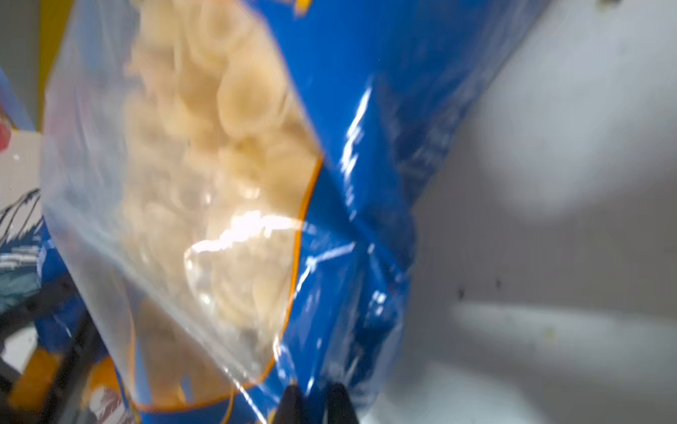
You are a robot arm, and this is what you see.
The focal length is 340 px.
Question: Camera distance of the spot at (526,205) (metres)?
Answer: around 0.093 m

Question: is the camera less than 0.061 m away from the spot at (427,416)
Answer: no

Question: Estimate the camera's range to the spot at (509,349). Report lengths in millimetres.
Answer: around 98 mm

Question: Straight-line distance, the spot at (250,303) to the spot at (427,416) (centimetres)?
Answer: around 7.2 cm

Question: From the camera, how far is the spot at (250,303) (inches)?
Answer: around 3.8 in

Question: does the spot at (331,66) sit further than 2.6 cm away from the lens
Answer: yes

